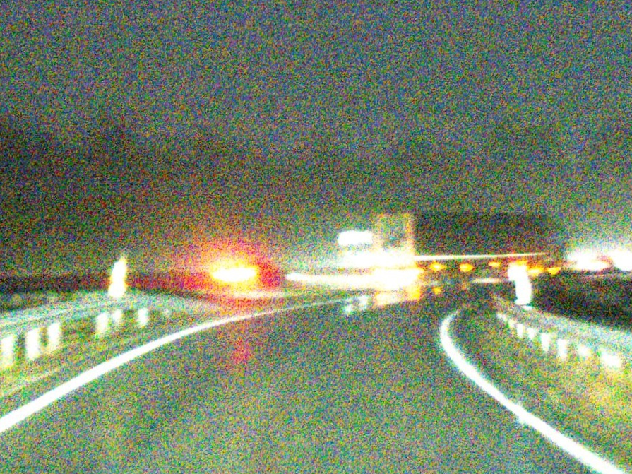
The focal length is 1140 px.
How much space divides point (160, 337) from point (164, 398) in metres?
7.70

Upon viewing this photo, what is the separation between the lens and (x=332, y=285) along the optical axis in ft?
149

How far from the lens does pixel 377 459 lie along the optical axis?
870 cm

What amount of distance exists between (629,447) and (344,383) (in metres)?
4.72

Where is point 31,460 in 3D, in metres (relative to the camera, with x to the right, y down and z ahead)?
(-2.09, 1.56, 8.31)

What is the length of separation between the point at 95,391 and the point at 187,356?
419 cm

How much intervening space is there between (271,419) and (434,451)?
1.99m

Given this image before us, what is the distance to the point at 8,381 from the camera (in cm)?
1325

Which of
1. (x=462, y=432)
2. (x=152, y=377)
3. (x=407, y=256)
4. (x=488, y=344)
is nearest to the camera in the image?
(x=462, y=432)

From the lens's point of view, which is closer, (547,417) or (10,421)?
(10,421)

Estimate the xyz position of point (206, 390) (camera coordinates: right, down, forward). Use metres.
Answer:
(-1.21, 1.62, 12.55)

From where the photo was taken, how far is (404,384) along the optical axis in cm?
1373

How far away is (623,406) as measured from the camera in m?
11.4

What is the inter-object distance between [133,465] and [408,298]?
54355mm

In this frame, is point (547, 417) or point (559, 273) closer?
point (547, 417)

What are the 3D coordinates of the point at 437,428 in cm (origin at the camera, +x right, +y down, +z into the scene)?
(110, 165, 1028)

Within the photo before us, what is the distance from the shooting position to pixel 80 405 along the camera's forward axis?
1127 cm

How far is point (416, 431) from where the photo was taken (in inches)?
399

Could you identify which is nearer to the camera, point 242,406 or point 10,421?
point 10,421

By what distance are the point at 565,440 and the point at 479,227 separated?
5807 centimetres

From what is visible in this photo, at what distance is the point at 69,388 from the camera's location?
12704 mm

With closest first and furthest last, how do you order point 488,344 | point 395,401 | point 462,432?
1. point 462,432
2. point 395,401
3. point 488,344

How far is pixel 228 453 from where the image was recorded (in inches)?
349
